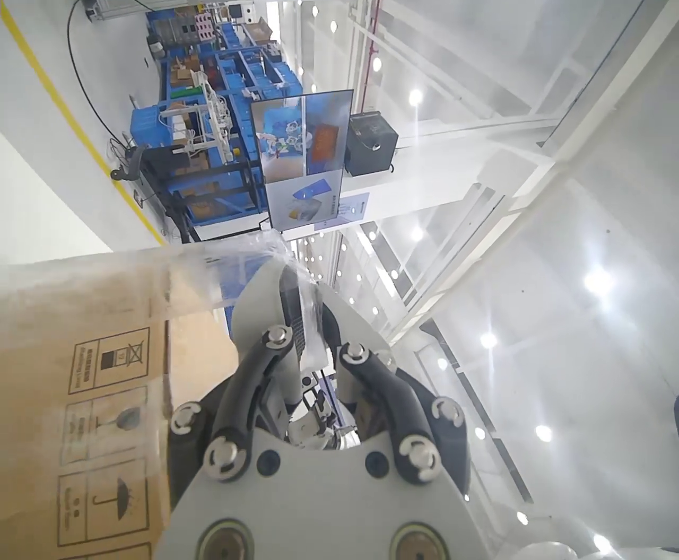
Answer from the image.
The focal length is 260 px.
Q1. Tell which is farther away: the surface at (249, 171) or the surface at (493, 38).
A1. surface at (493, 38)

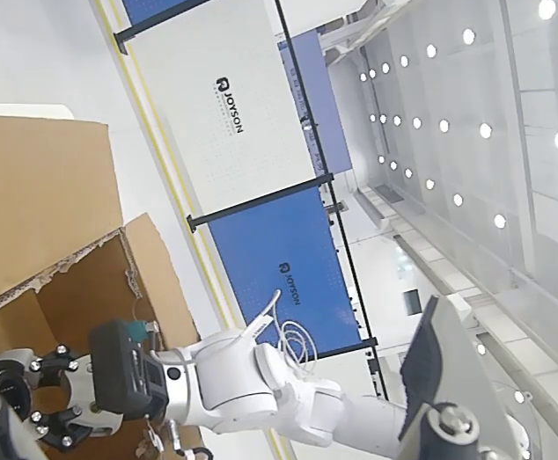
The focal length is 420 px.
Q2. Tell which is farther away: the surface at (555, 205) or the surface at (36, 293).
A2. surface at (555, 205)

